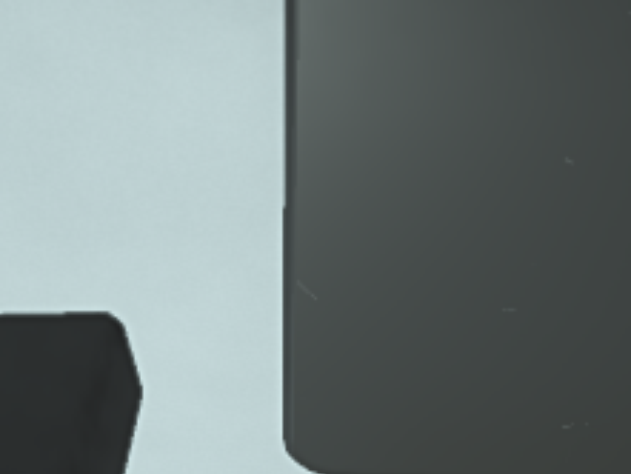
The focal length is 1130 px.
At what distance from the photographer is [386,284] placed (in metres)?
0.179

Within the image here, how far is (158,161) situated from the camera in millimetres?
174

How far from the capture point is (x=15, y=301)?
0.200 metres

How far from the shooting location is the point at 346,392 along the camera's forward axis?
20.0cm

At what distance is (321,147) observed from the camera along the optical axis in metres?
0.159

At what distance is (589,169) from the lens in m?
0.159

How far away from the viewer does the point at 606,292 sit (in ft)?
0.582

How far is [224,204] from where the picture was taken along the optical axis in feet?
0.591
